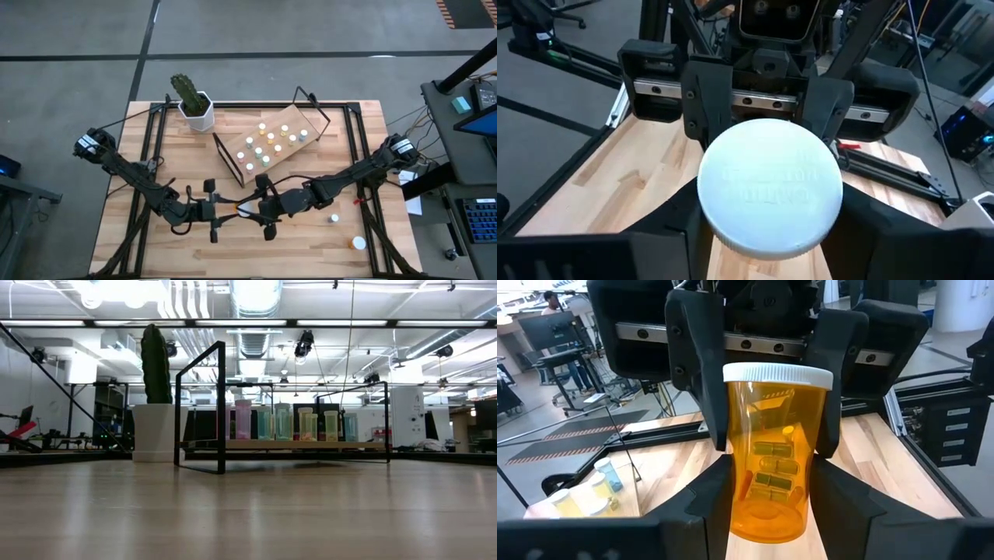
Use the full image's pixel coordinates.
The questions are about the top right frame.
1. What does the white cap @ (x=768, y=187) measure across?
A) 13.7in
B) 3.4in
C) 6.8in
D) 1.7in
D
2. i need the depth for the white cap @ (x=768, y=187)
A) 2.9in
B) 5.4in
A
